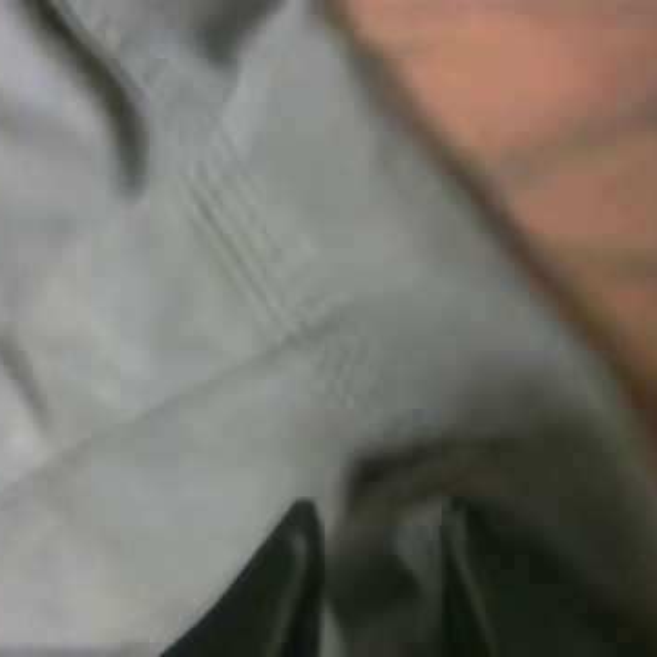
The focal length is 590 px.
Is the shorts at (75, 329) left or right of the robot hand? left
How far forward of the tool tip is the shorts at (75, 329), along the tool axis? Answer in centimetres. 5.9 centimetres
